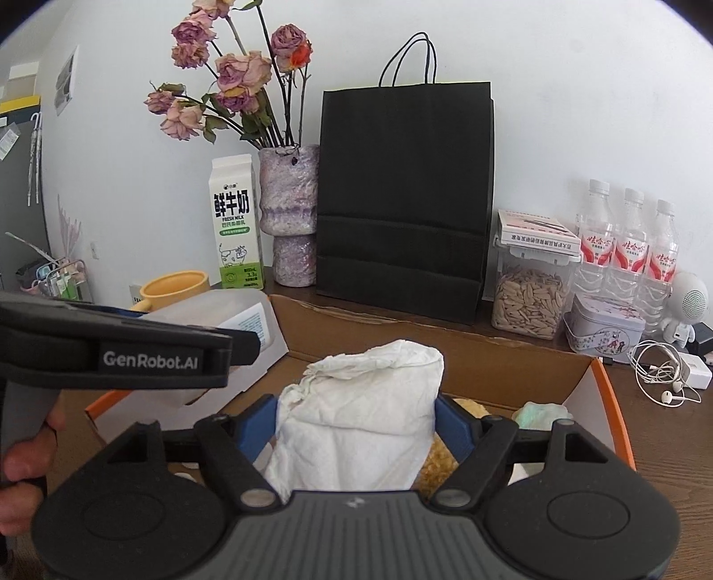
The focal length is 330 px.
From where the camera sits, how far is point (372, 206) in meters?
0.448

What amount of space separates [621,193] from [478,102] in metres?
0.263

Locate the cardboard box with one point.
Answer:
[449,356]

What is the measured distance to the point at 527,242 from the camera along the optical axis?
329mm

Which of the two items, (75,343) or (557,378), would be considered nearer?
(75,343)

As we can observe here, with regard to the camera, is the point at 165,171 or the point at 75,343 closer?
the point at 75,343

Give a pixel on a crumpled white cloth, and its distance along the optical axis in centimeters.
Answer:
(364,401), 12.4 centimeters

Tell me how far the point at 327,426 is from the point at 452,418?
47 millimetres

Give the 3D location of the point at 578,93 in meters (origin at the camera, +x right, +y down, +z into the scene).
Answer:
(0.336, -0.347, 0.327)

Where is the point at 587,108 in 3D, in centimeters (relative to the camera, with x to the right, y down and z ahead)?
(34.9, -32.4, 33.1)

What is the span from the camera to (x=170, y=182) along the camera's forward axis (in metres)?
0.773

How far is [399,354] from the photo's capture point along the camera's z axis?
0.460 feet

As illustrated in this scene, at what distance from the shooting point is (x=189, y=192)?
0.752 metres

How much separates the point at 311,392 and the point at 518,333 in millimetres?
372

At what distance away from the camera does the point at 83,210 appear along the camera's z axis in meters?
1.121

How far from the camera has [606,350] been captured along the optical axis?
0.345m

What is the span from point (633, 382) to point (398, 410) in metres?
0.372

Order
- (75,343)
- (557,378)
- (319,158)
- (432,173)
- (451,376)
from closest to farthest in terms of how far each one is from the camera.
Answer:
(75,343), (557,378), (451,376), (432,173), (319,158)

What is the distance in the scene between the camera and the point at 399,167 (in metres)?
0.409
